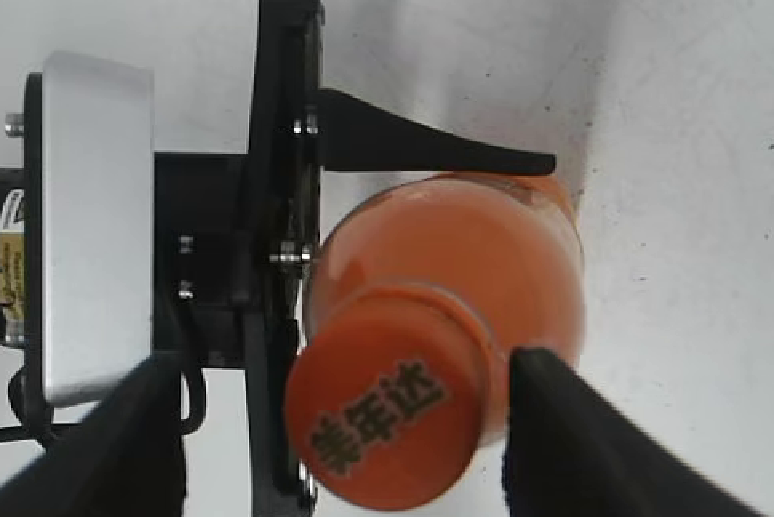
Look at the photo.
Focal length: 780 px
<question>i need the depth for the bottle
I need it in inches. Round it.</question>
<answer>6</answer>
<question>I'm aiming for the bottle: left or right from here?</question>
<answer>right</answer>
